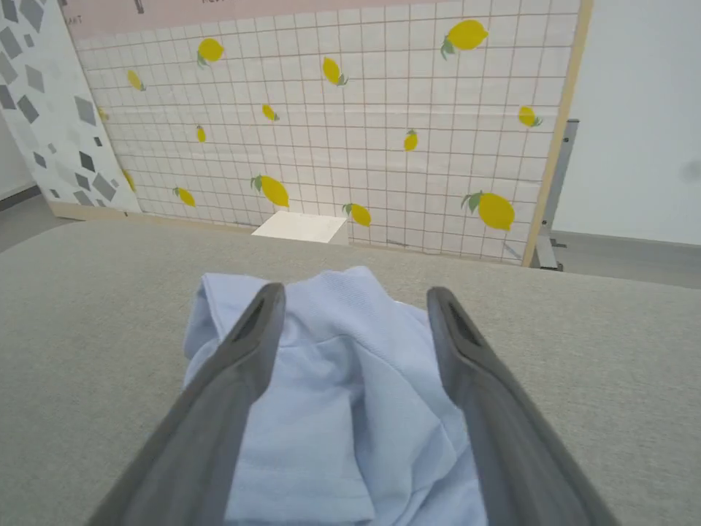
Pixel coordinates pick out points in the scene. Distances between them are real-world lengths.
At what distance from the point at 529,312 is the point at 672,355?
0.102 meters

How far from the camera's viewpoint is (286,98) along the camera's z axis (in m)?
0.824

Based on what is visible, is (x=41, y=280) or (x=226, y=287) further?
(x=41, y=280)

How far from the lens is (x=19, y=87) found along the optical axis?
3.524ft

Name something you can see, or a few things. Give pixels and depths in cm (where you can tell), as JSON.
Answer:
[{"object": "tiled lemon-pattern panel", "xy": [329, 110], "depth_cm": 80.7}, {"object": "garment", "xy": [345, 408]}]

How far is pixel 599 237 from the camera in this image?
0.929 metres

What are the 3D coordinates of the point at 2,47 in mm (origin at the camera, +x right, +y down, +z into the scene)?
(-1051, -654, 1005)

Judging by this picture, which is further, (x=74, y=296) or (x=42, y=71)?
(x=42, y=71)

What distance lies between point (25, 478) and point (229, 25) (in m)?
0.870

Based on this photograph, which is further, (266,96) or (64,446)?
(266,96)

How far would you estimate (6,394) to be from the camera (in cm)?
25.9

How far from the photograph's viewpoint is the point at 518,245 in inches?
32.65

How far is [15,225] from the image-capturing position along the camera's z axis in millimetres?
1389

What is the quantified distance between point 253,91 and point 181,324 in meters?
0.708

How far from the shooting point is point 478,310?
31.0cm

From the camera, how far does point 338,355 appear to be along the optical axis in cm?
16.5

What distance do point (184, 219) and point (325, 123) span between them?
60.7cm

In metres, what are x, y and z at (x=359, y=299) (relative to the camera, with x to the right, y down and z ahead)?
(0.005, 0.018, 0.175)
